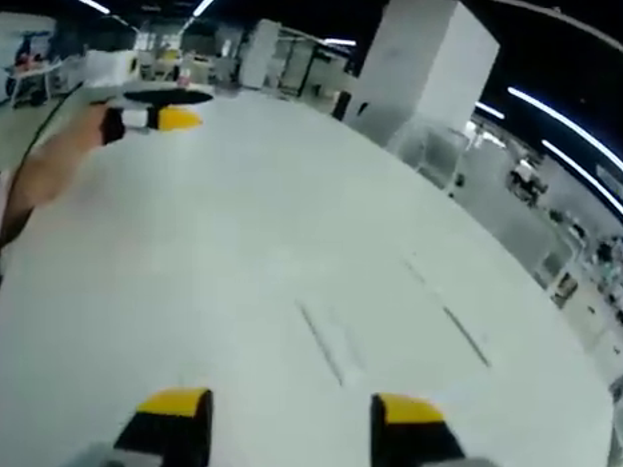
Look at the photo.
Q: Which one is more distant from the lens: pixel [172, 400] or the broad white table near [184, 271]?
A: broad white table near [184, 271]
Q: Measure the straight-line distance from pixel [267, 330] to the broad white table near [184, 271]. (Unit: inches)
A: 4.2
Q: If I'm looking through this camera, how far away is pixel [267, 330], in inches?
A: 9.8
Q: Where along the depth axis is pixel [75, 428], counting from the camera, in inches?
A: 4.1
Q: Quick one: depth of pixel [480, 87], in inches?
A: 103.2
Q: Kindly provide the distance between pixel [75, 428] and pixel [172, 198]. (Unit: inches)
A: 12.9
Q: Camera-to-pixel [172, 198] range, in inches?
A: 14.6
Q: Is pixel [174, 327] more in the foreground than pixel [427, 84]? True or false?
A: true
